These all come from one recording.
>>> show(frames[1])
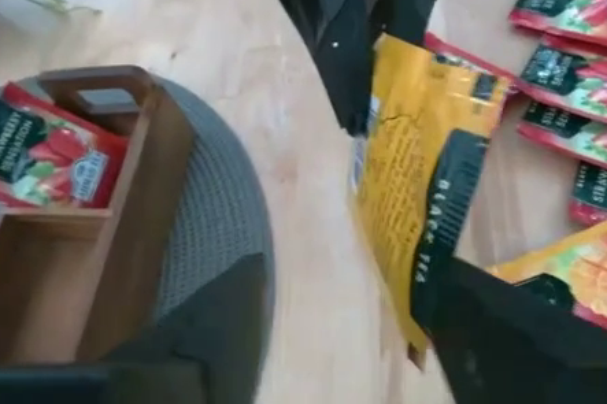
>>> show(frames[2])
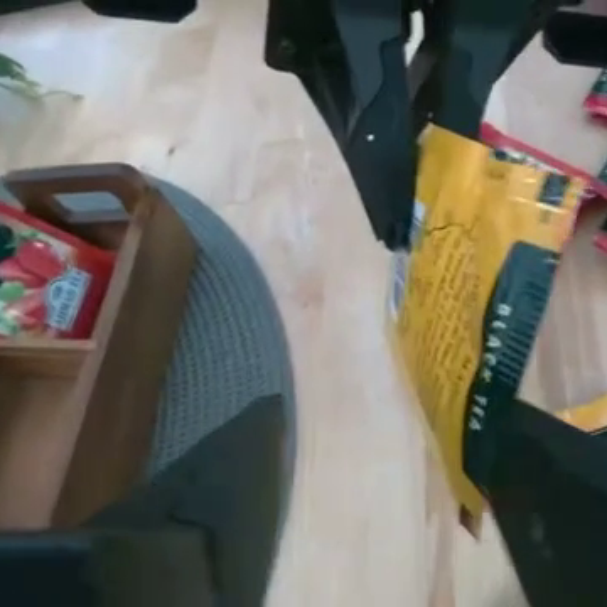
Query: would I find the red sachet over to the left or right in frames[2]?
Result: Left.
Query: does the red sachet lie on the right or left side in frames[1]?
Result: Left.
